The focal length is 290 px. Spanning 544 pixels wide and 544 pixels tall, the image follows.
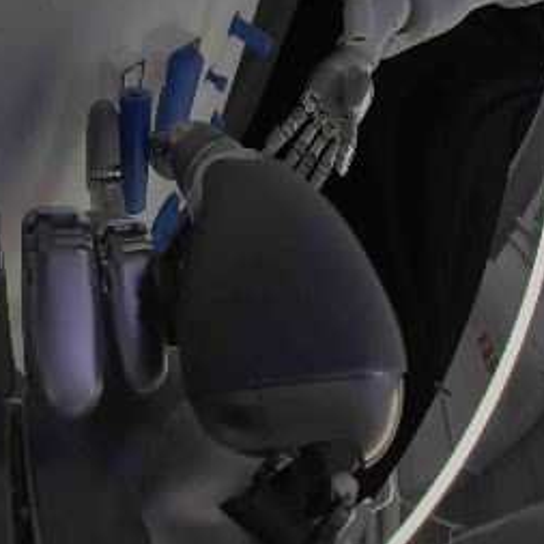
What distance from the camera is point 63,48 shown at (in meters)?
0.078

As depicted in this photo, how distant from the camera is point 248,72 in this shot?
0.449m

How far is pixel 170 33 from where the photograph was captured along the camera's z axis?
0.149m

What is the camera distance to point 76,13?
75mm

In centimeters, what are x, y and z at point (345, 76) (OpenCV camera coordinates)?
(12.3, -22.2, 39.8)

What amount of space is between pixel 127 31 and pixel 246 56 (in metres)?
0.316

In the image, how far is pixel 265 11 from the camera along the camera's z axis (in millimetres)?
351

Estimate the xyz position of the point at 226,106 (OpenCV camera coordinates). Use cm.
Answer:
(-6.3, -20.4, 41.7)

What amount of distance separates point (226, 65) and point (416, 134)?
2.521 ft

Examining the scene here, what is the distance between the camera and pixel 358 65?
394 millimetres

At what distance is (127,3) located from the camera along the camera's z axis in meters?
0.099

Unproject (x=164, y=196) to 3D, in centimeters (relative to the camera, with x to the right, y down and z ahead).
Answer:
(-13.0, -7.3, 33.3)

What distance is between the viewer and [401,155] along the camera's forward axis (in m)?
0.853

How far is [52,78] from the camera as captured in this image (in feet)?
0.267
